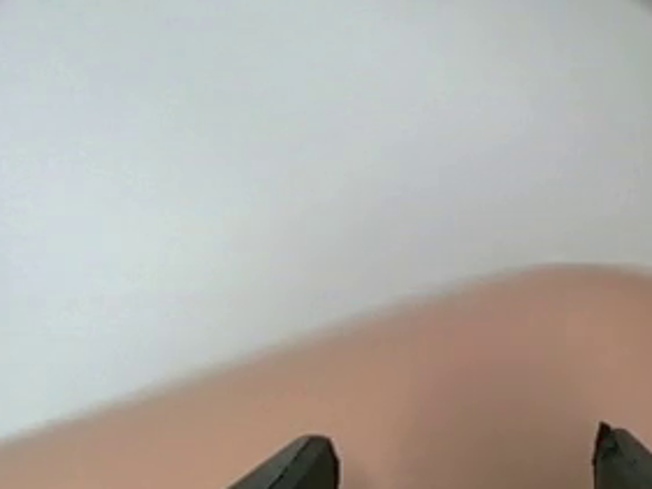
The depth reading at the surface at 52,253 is 58.2 cm.
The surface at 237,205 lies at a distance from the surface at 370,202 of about 8.2 cm.
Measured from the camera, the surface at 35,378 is 55.0 cm away.
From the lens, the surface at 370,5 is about 53.6 cm away.
